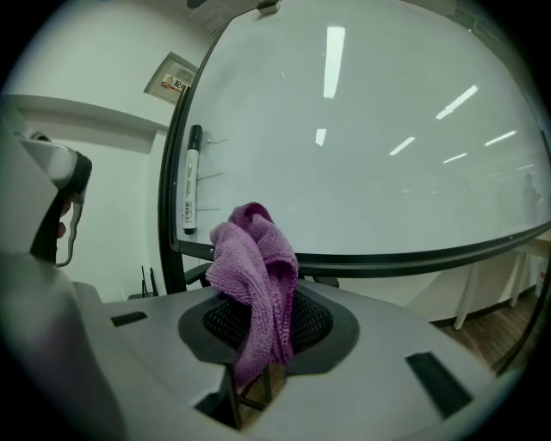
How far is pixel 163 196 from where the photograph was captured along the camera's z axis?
0.17m

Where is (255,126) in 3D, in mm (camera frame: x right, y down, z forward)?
(-16, -95, 123)

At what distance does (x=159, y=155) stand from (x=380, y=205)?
42.44 inches

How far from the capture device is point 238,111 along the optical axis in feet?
0.43

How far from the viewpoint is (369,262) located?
0.09 metres

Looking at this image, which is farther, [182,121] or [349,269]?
[182,121]

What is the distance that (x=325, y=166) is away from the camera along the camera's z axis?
98mm

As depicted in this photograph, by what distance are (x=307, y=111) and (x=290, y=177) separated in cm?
6.9

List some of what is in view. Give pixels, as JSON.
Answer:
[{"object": "cloth", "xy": [254, 263]}]

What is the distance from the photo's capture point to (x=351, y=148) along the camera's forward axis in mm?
90

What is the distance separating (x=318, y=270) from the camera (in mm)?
113

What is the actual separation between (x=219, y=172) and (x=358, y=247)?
0.15 m

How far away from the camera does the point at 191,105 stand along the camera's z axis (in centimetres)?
17.2

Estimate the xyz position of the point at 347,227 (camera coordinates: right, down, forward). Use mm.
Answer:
(60, 10, 93)

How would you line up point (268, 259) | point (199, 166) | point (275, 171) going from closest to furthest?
point (268, 259), point (275, 171), point (199, 166)

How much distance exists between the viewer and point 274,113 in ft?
0.38

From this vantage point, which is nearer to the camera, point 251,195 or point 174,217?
point 251,195

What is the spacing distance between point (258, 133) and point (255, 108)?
0.04 m
